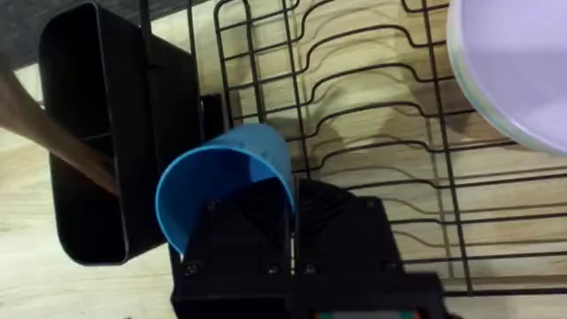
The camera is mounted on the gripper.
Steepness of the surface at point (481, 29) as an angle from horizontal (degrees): 38
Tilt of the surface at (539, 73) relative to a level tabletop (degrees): 22
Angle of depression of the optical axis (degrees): 75
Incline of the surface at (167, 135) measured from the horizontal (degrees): 87
